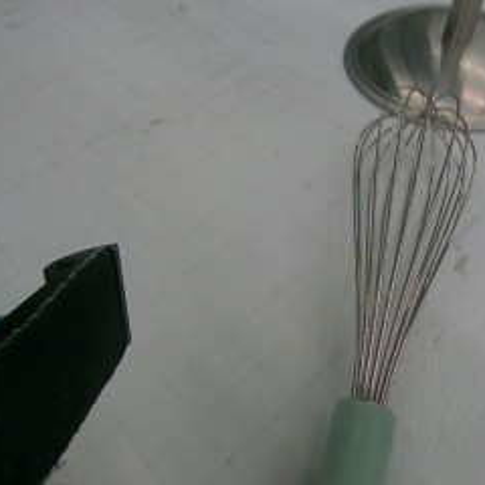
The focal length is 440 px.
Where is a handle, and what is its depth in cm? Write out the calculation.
Location: (362, 425)
Edges: (327, 440), (389, 451)
Size in the image = sqrt((389 - 327)**2 + (451 - 440)**2) = 63 px
Real size ~ 2.0 cm
Depth = focal length * real size / size in the image = 440 * 2.0 / 63 = 14.0 cm
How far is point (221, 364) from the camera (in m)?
0.187
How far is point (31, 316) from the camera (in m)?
0.063
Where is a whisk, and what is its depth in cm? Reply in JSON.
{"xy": [413, 166], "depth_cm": 24.9}
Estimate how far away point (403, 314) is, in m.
0.198
